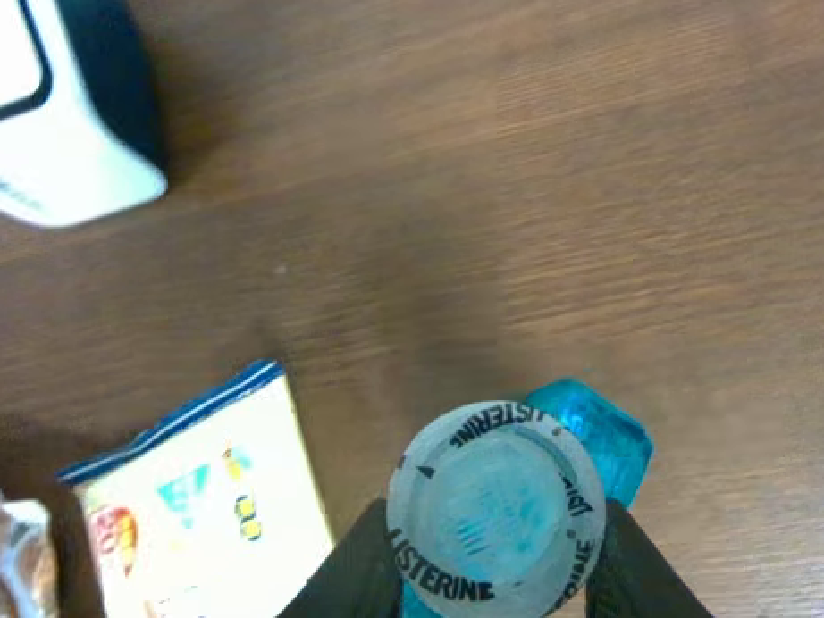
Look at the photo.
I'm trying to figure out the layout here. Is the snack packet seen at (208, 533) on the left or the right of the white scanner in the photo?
Right
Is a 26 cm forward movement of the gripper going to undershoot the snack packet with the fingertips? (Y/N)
N
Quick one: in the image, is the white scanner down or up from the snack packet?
Up
